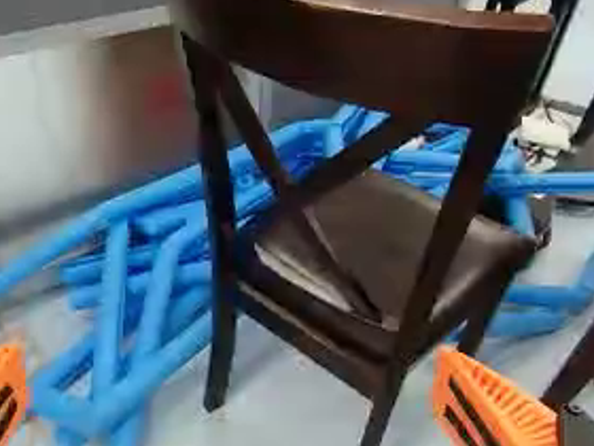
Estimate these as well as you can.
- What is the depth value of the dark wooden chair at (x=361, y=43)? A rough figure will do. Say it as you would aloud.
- Thirty-eight centimetres.
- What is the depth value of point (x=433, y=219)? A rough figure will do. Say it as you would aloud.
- Ninety-two centimetres.
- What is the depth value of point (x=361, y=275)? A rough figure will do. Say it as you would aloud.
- Seventy-eight centimetres.
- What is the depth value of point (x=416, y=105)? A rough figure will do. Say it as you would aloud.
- Forty centimetres.
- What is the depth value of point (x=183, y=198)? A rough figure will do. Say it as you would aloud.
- One hundred thirty-eight centimetres.
